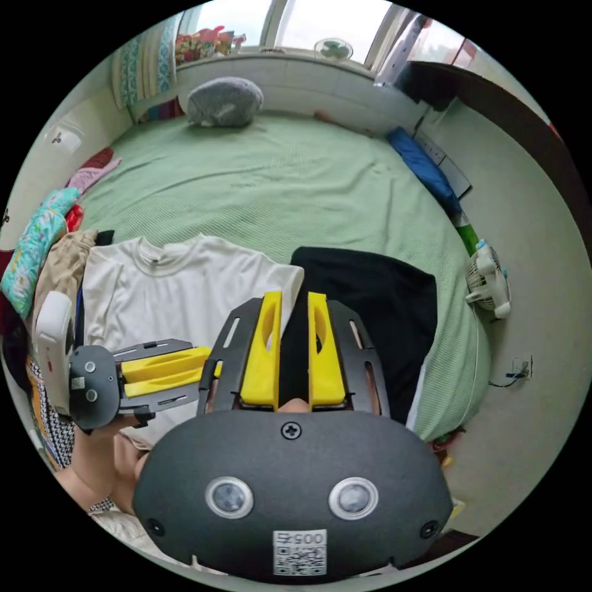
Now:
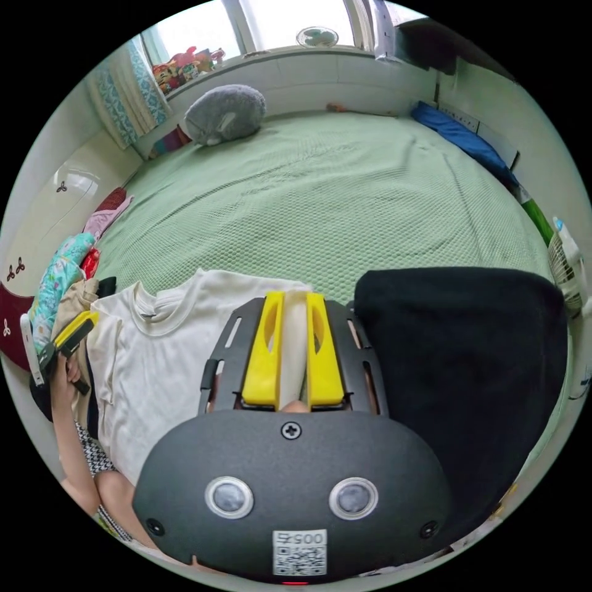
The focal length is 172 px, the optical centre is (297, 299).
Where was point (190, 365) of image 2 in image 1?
[188, 294]
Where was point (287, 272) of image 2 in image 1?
[258, 243]
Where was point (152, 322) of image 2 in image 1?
[157, 265]
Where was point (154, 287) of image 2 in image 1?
[158, 241]
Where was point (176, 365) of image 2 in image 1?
[177, 295]
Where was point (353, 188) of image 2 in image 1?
[307, 198]
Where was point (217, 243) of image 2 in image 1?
[212, 218]
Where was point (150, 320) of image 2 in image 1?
[156, 264]
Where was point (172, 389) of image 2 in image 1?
[171, 311]
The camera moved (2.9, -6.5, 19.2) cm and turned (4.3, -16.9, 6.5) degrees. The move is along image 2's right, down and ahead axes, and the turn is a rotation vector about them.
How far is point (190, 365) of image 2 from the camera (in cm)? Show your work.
Same point in image 1: (188, 294)
Lens distortion: too large to triangulate
Depth by eye ≈ 22.8 cm
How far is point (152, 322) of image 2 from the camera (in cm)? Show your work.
Same point in image 1: (157, 265)
Lens distortion: too large to triangulate
Depth by eye ≈ 26.0 cm
